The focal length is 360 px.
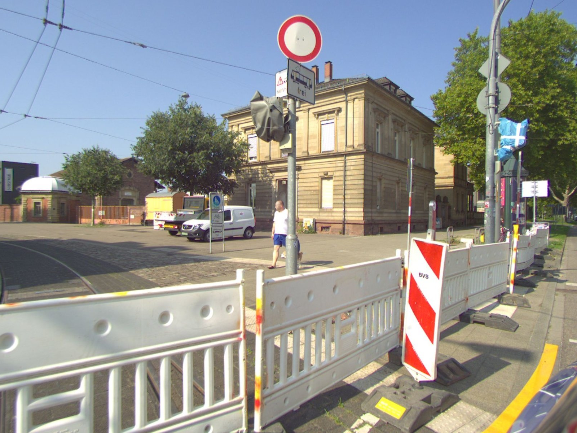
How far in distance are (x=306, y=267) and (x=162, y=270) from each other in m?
3.57

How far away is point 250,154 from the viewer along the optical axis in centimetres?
2997

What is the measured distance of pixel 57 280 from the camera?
7029mm

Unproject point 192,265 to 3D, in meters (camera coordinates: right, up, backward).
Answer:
(-2.54, -1.25, -9.34)

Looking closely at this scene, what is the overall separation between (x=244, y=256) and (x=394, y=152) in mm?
19309

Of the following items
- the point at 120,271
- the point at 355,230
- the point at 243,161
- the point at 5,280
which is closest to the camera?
the point at 5,280

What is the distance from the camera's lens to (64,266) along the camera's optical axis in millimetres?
8645

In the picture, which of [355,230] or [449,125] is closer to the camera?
[355,230]

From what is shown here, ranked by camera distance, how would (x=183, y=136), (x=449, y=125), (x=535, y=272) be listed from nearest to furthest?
(x=535, y=272)
(x=183, y=136)
(x=449, y=125)

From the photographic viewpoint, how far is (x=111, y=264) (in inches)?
372

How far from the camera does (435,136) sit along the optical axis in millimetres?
35829

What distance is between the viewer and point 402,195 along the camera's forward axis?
94.9 ft

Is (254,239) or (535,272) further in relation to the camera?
(254,239)

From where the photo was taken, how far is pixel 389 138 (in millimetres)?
26903

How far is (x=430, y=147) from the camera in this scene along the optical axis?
1362 inches

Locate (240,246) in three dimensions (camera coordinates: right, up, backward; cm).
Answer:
(-201, -124, -1498)

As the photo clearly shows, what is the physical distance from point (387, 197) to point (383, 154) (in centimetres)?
294

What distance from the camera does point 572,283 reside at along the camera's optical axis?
873 centimetres

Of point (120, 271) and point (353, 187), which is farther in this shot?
point (353, 187)

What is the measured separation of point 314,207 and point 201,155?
872 centimetres

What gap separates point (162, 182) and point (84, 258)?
52.0ft

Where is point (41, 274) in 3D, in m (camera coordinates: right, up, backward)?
(-5.55, -1.25, -7.69)

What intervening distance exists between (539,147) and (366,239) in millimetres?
17659
